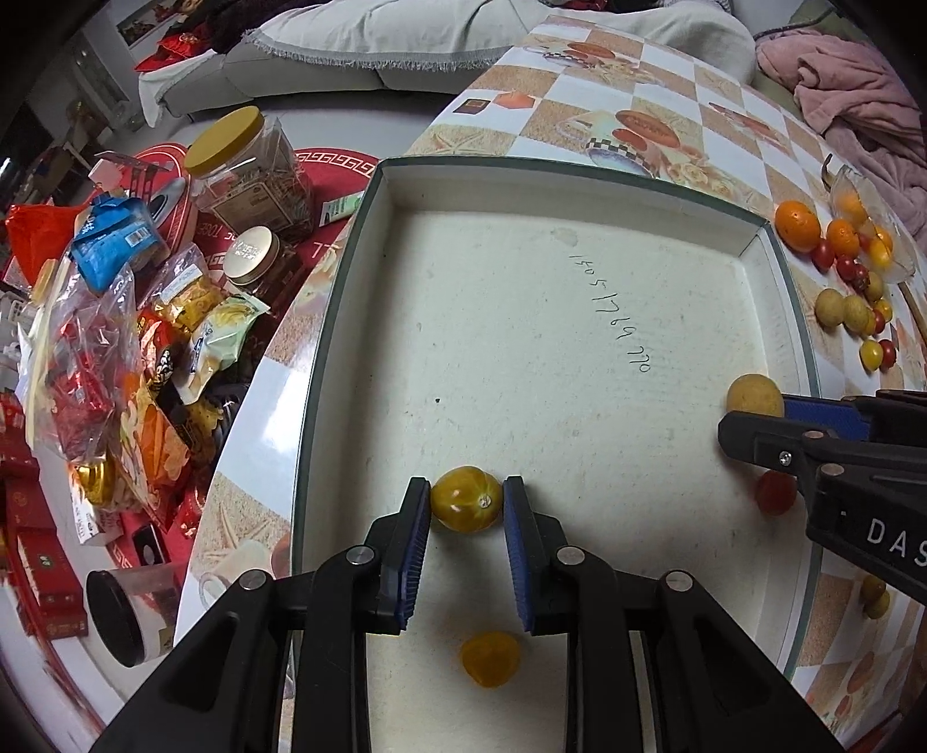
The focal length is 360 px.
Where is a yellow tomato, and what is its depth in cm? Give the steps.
Position in the image: (467, 506)
Edges: (467, 465), (467, 533)
Size in pixels = 533 - 465 = 68 px
Actual size ~ 2.3 cm
Depth = focal length * actual size / size in pixels = 360 * 2.3 / 68 = 12.2 cm
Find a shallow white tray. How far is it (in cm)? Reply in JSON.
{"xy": [348, 289], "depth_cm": 12.6}
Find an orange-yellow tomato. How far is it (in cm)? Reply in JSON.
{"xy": [489, 659], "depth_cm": 9.9}
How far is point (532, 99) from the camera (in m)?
0.198
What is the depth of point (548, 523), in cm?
9.3
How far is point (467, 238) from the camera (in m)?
0.161
